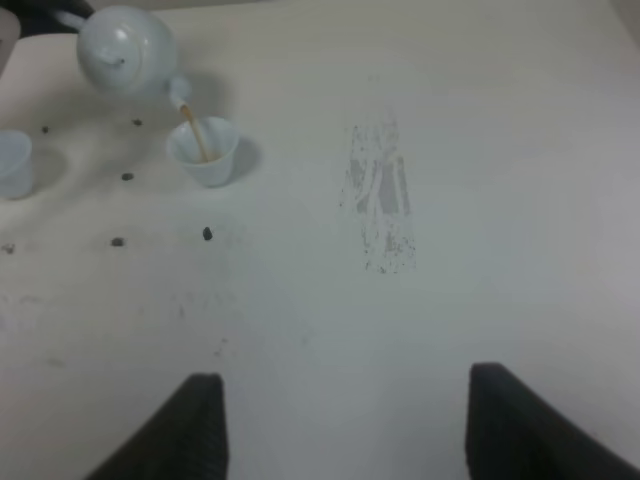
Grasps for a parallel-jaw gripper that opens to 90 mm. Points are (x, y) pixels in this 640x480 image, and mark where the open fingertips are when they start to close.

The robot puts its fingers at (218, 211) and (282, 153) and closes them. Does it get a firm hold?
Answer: No

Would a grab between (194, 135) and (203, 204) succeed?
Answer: Yes

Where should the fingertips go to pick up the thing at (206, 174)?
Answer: [[163, 178], [256, 154]]

